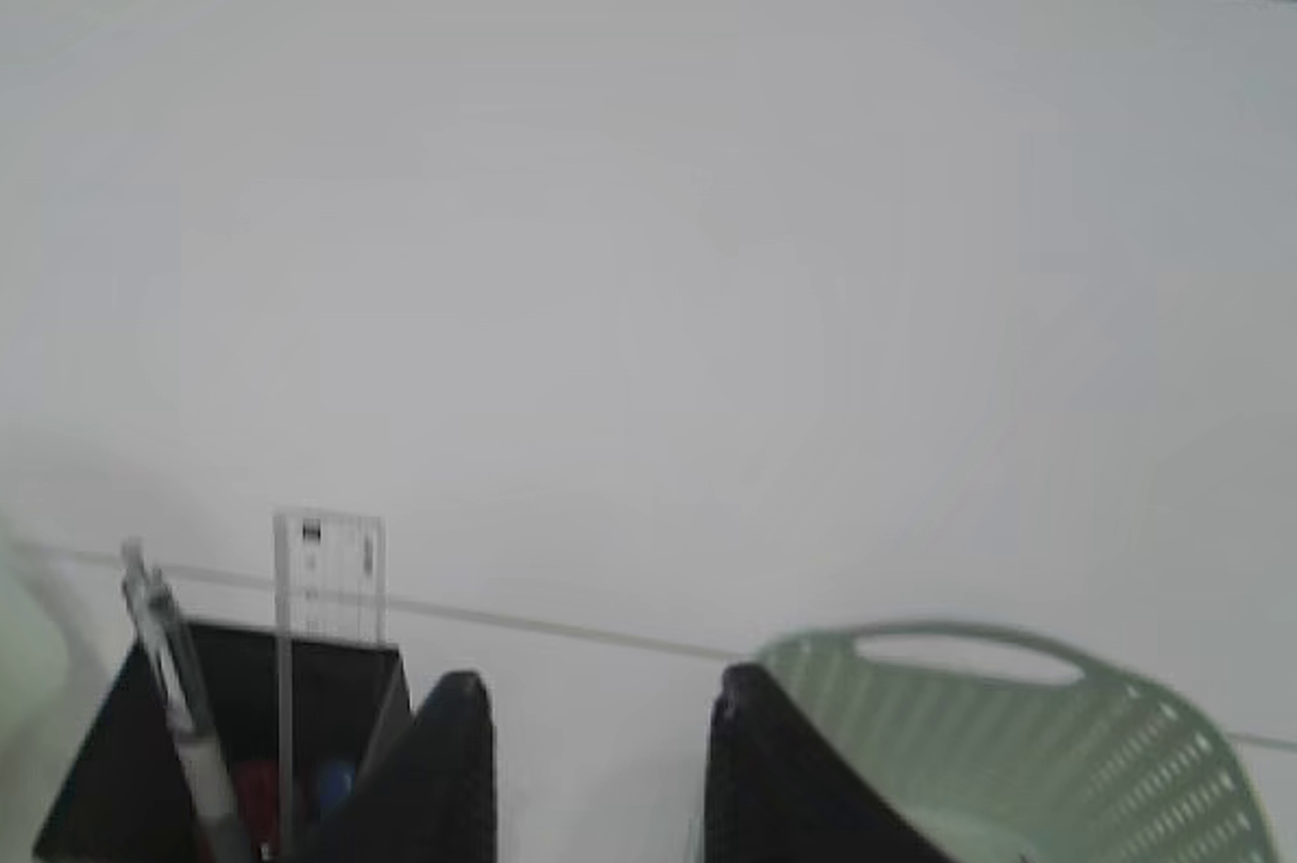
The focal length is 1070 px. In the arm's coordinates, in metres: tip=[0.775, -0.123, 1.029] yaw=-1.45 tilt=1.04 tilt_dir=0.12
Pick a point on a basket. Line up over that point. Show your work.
Basket: at (1091, 798)
Where the gripper would land: below the picture
Gap right in the picture ≈ 0.166 m
Gap up in the picture ≈ 0.062 m
Picture right, in the arm's axes = (cos(yaw), sin(yaw)) = (cos(-1.45), sin(-1.45)) = (0.121, -0.993)
Picture up, in the arm's axes = (-sin(yaw), cos(yaw)) = (0.993, 0.121)
Move = gap right * picture right + gap up * picture up = 0.166 * (0.121, -0.993) + 0.062 * (0.993, 0.121) = (0.082, -0.157) m
Target = tip + move = (0.775, -0.123) + (0.082, -0.157) = (0.857, -0.280) m
Distance to move = sqrt(0.082^2 + (-0.157)^2) = 0.177 m
Lined up already (within 0.02 m)? 0.177 >= 0.02, so no
